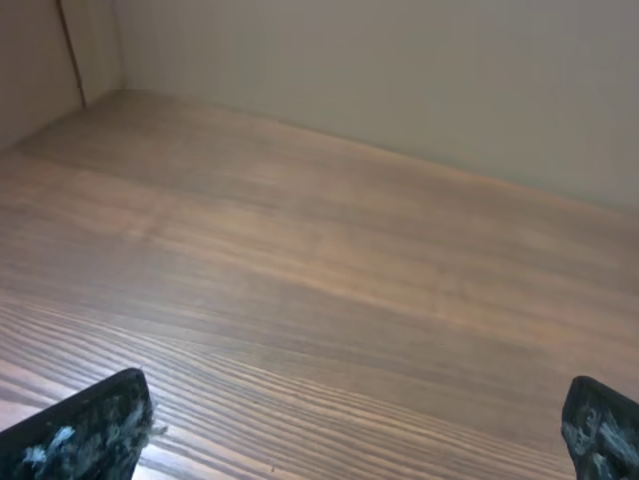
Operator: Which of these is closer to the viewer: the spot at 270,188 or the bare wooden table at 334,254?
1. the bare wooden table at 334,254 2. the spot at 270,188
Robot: 1
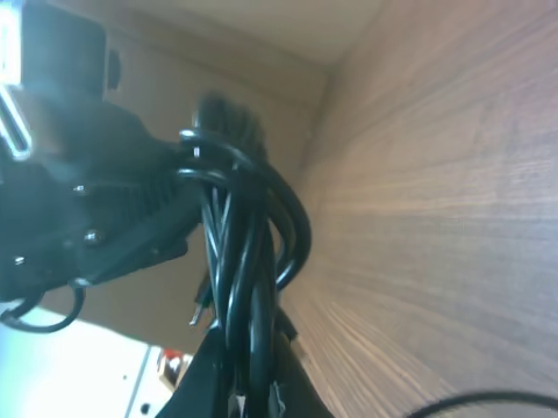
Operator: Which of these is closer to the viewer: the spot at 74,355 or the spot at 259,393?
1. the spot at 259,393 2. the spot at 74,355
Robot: 1
